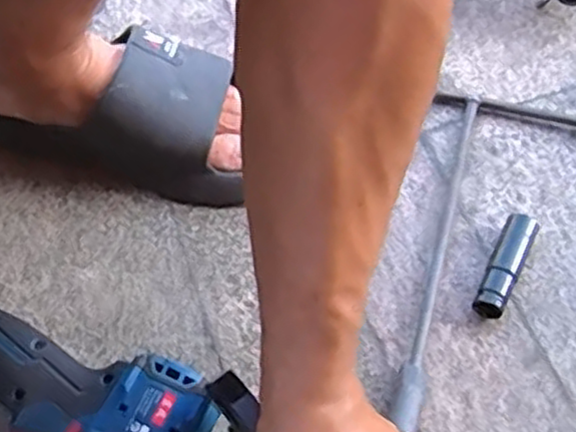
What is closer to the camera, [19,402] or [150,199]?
[19,402]

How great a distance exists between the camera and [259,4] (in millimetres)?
259

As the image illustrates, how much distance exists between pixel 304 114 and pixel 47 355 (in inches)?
9.76

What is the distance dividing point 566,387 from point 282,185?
28.0 centimetres

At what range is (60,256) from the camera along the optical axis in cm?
50.7

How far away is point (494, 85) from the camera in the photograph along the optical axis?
22.88 inches

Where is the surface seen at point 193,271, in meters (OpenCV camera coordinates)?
(-0.065, 0.038, 0.502)

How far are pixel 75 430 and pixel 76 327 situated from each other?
100 millimetres

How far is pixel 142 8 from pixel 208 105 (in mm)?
167

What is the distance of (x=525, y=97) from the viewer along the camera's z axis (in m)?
0.577

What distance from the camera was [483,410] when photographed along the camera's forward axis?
451 mm

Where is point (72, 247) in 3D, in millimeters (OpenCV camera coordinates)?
(-151, 22, 511)

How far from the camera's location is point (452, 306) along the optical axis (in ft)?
1.597

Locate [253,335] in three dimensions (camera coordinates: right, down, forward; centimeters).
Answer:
(-2.2, 7.8, 47.8)

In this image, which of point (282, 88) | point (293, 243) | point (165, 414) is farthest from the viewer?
point (165, 414)

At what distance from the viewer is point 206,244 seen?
0.512 m

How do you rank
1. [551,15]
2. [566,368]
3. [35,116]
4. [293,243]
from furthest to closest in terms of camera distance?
[551,15] > [35,116] > [566,368] > [293,243]

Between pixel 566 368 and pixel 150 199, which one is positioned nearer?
pixel 566 368

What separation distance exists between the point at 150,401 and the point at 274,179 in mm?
172

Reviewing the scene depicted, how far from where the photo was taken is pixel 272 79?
0.866 feet

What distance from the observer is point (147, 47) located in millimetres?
509

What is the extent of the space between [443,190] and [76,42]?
27.4 centimetres

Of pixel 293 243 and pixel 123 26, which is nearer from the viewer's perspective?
pixel 293 243
